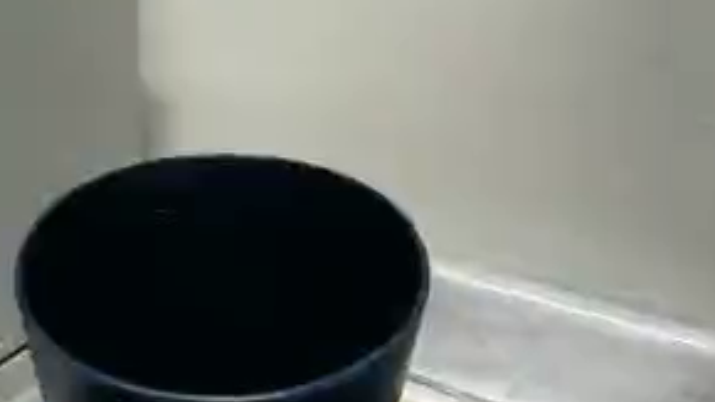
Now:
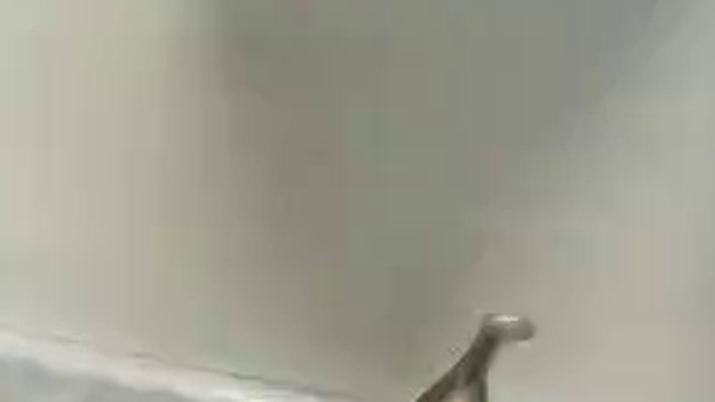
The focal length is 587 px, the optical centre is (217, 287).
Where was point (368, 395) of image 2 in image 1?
[685, 312]
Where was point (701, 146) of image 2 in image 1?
out of view
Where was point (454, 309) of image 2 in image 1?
out of view
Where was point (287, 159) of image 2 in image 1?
out of view
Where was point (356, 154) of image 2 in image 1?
out of view
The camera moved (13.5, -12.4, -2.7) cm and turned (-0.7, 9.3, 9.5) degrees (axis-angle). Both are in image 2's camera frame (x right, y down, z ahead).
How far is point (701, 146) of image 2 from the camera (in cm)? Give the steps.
Match in image 1: out of view, so can't triangulate
Depth ~ 32.1 cm
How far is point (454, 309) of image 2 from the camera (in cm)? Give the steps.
Match in image 1: out of view, so can't triangulate
Depth ~ 41.5 cm
